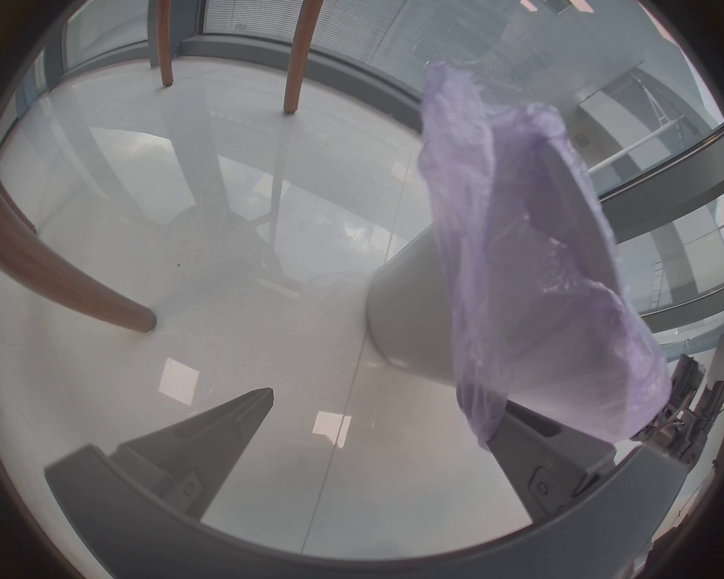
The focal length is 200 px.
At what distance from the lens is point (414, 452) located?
232 millimetres

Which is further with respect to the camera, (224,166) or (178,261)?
(224,166)

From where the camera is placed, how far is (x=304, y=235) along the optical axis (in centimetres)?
24.4

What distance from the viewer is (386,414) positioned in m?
0.231

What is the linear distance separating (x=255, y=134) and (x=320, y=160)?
121mm

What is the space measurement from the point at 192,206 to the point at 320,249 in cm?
17.7

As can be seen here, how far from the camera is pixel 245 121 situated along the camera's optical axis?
0.815 feet

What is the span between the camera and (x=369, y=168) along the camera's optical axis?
0.322 meters

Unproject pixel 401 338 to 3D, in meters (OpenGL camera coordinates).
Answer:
(0.040, -0.050, -0.201)

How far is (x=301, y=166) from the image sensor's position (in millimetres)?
268

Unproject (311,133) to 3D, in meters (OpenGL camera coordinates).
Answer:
(-0.090, 0.277, -0.293)

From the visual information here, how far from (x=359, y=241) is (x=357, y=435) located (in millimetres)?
254

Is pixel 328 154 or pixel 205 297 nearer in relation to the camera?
pixel 205 297

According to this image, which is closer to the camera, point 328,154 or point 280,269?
point 280,269

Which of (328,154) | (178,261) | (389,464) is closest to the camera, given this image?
(178,261)

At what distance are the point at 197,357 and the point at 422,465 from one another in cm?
33.3

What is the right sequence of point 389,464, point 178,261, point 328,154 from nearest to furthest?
point 178,261, point 389,464, point 328,154

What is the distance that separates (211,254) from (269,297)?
0.087 meters

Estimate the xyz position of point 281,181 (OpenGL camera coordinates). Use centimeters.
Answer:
(-11.3, 15.2, -24.9)

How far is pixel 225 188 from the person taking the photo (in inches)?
8.48

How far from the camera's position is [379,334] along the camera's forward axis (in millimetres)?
229

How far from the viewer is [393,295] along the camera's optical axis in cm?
20.0

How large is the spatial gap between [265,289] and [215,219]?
0.111m
